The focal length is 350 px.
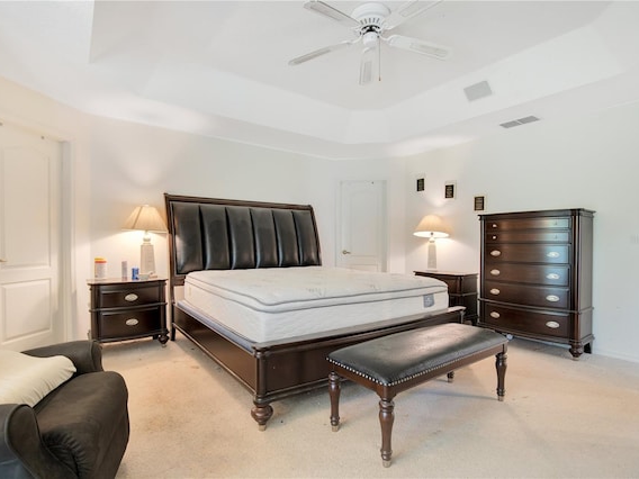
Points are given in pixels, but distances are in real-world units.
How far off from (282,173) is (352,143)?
1141mm

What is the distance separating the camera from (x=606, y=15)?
2754 mm

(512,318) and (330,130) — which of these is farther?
(330,130)

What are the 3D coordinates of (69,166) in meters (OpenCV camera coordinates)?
(-2.67, -0.77, 3.63)

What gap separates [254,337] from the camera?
229 cm

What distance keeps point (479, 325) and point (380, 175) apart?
2746mm

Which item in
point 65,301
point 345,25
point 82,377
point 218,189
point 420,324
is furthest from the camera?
point 218,189

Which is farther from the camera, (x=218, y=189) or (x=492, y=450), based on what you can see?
(x=218, y=189)

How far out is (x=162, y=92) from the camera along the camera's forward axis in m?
3.45

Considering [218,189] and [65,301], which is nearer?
[65,301]

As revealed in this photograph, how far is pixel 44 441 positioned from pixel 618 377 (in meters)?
4.03

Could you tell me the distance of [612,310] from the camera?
3.67 m

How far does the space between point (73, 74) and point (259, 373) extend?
2976 millimetres

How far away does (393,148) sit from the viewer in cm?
531

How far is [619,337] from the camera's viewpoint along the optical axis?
3.61 metres

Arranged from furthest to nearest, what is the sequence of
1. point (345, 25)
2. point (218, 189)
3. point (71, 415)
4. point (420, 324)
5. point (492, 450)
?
point (218, 189)
point (420, 324)
point (345, 25)
point (492, 450)
point (71, 415)

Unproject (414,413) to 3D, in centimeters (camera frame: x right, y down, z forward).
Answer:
(64, 118, 237)

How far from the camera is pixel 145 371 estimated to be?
3046mm

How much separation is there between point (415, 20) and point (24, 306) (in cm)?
441

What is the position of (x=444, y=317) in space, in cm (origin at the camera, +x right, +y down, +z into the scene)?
(113, 70, 315)

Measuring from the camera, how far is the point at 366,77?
9.66 ft

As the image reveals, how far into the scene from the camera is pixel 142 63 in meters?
3.01

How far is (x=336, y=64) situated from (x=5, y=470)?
144 inches
